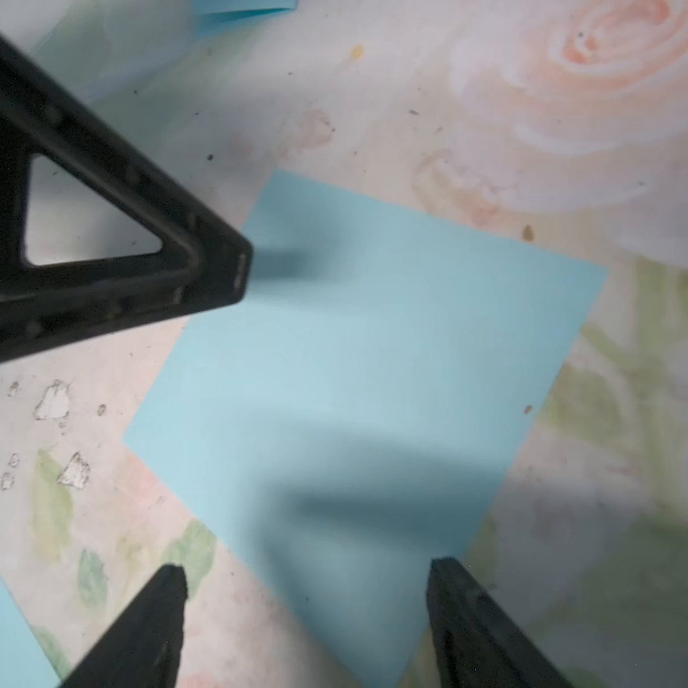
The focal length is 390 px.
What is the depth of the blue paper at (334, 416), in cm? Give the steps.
Actual size ≈ 11.7 cm
Edges: (254, 570), (439, 219)
Apparent size = sqrt((439 - 254)^2 + (570 - 219)^2) = 397 px
Depth = focal length * actual size / apparent size = 390 * 11.7 / 397 = 11.5 cm
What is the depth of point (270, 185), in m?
0.156
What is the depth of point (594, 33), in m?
0.121
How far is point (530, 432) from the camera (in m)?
0.099
